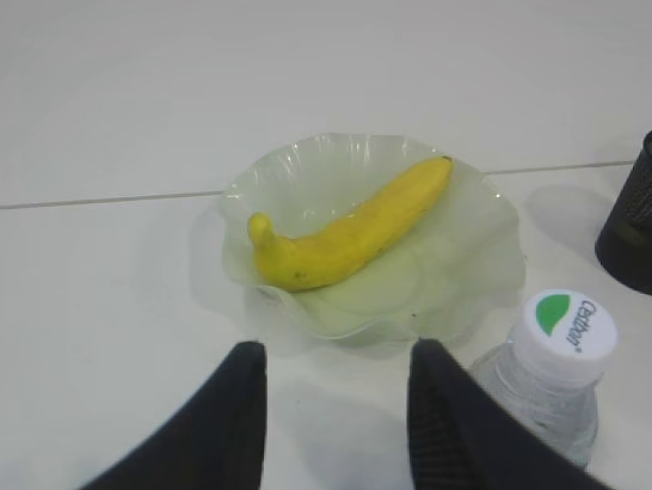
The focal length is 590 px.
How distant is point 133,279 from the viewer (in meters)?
0.443

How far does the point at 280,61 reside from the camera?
698 mm

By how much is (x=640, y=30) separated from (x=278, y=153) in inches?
24.62

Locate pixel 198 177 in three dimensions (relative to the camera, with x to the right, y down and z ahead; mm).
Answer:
(-116, -62, 534)

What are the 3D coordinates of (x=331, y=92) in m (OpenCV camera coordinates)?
(0.006, -0.171, 0.655)

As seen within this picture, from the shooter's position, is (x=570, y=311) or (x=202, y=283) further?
(x=202, y=283)

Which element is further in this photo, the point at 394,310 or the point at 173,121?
the point at 173,121

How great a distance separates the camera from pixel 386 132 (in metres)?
0.600

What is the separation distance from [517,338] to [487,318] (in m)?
0.232

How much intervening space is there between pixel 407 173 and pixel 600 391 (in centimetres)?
20.5

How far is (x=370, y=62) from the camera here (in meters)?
0.710

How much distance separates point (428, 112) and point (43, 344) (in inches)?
17.19

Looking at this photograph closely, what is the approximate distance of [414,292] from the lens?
44.3 centimetres

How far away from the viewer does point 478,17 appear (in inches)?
32.20

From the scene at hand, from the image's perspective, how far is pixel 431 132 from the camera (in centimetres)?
60.7

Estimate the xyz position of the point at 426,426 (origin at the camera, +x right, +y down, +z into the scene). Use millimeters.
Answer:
(17, 31, 103)

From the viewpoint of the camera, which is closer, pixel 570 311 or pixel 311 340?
pixel 570 311

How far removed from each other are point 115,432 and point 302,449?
0.368 feet

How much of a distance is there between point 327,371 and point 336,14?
1.880 ft

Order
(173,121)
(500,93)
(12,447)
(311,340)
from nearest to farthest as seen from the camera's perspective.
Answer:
(12,447), (311,340), (173,121), (500,93)

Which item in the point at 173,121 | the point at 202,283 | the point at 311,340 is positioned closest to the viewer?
the point at 311,340

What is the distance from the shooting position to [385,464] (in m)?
0.350

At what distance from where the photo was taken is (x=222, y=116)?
608 mm
